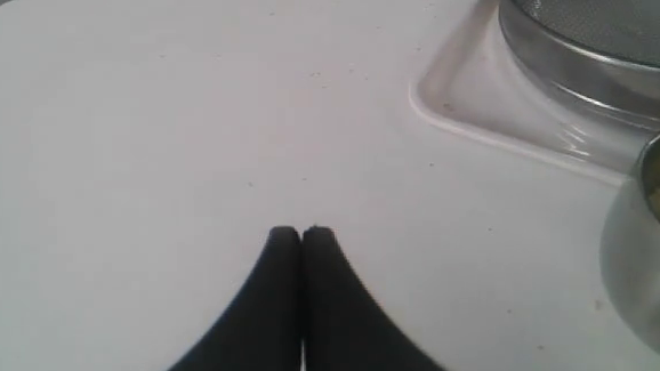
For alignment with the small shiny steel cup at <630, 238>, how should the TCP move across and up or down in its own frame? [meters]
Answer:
right: 0.110 meters, then down: 0.031 meters
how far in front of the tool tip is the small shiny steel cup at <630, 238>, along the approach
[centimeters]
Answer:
6.1 centimeters
